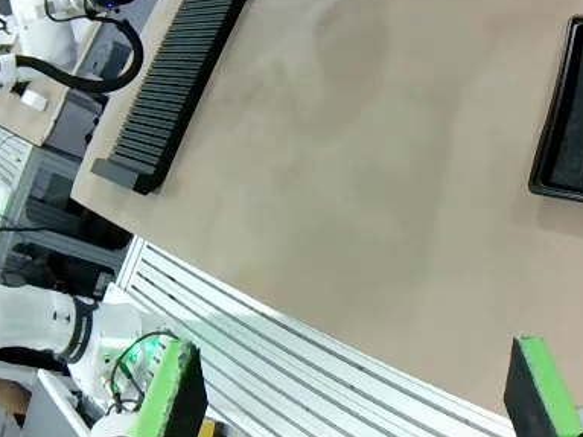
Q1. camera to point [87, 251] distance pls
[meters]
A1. 2.21 m

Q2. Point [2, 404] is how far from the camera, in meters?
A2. 2.24 m

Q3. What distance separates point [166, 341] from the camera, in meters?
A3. 0.98 m

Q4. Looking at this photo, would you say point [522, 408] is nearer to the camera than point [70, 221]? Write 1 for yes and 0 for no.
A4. 1

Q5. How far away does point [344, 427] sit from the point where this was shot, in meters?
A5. 0.71 m

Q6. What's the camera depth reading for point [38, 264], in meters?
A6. 2.57 m

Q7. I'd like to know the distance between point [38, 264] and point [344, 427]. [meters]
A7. 2.30 m

